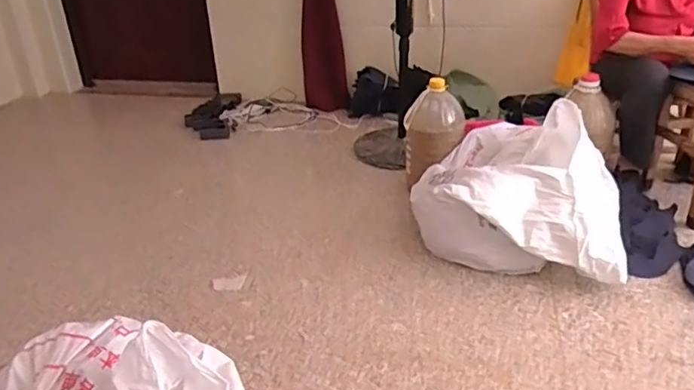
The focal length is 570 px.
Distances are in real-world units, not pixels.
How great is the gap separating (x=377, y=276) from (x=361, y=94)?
1.164 metres

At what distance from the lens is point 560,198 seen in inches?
57.61

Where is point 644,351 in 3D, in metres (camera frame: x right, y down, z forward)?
(0.666, 0.351, 1.268)

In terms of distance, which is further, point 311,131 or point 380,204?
point 311,131

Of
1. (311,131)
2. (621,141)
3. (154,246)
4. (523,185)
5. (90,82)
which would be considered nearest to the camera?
(523,185)

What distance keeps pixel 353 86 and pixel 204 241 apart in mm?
1181

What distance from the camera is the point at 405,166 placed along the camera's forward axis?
6.357 feet

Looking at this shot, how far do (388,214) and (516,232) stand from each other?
1.478 feet

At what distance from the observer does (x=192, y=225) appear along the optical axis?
1.765 m

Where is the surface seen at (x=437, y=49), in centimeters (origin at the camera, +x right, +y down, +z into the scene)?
(33.8, -54.3, 212.3)

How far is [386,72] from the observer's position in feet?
8.067

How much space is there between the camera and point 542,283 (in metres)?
1.498

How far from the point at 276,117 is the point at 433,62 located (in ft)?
2.380

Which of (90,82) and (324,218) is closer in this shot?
(324,218)

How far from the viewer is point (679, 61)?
5.559 feet

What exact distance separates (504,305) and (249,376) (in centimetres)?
64.4

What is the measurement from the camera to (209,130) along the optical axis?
2.309m

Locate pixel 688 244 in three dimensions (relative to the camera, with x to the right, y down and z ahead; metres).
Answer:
(0.962, 0.140, 1.595)

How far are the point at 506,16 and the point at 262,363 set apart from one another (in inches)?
73.76

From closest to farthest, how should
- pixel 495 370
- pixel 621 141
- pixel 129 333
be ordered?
1. pixel 129 333
2. pixel 495 370
3. pixel 621 141

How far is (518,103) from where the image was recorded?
2.374m

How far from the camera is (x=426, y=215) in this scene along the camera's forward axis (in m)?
1.565

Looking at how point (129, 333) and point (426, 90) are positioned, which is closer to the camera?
point (129, 333)
